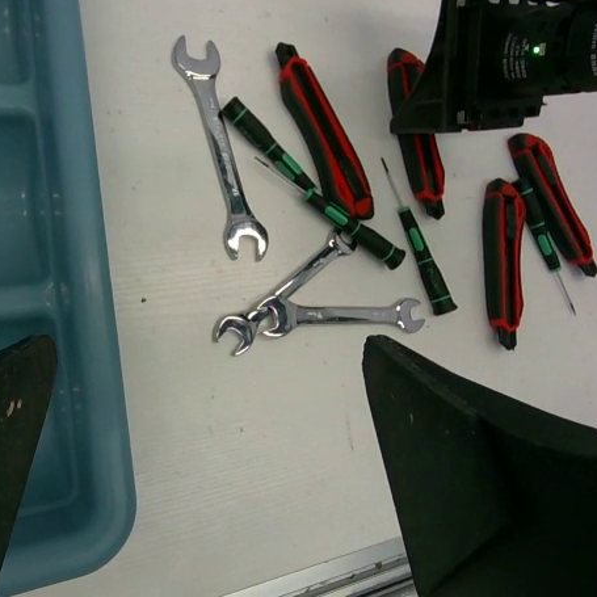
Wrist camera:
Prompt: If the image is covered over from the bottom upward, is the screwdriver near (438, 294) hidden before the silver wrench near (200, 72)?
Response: yes

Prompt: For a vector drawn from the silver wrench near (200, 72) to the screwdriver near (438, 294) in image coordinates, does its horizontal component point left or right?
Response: right

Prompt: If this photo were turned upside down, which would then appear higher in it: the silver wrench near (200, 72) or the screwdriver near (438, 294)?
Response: the screwdriver

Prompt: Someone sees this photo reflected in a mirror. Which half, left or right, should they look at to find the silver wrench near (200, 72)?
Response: right

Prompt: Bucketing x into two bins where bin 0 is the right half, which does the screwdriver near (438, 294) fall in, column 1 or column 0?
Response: column 0

